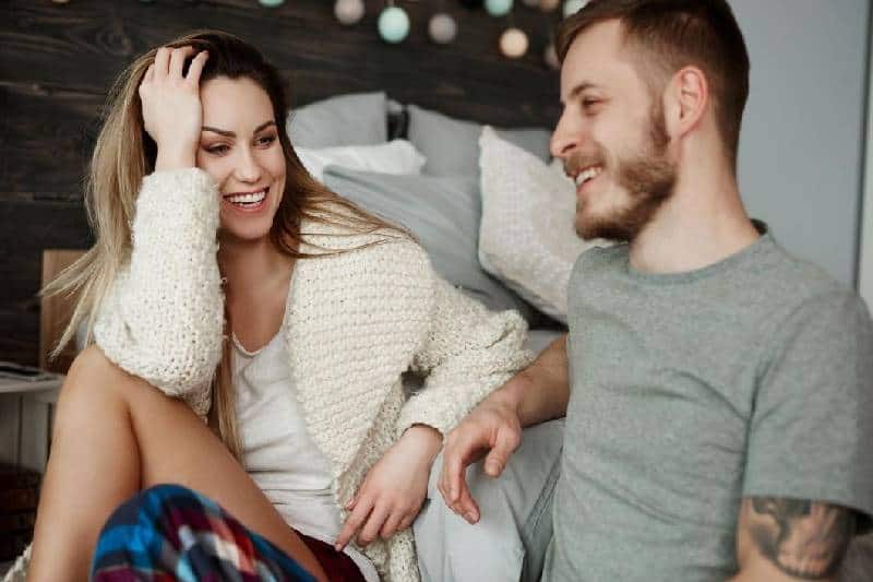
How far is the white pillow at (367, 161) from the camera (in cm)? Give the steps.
Edges: (301, 162), (424, 156)
Physical size: about 29.7 cm
Apparent size = sqrt((424 - 301)^2 + (162 - 156)^2) = 123 px
Focal length: about 950 px
Depth = focal length * physical size / apparent size = 950 * 29.7 / 123 = 229.4 cm
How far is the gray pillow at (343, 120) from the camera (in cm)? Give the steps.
Edges: (287, 125), (387, 117)
Physical size: about 25.7 cm
Apparent size = sqrt((387 - 287)^2 + (125 - 117)^2) = 100 px
Depth = focal length * physical size / apparent size = 950 * 25.7 / 100 = 244.2 cm
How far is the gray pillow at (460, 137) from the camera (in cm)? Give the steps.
Edges: (407, 134), (549, 160)
Physical size: about 39.0 cm
Apparent size = sqrt((549 - 407)^2 + (160 - 134)^2) = 144 px
Depth = focal length * physical size / apparent size = 950 * 39.0 / 144 = 257.3 cm
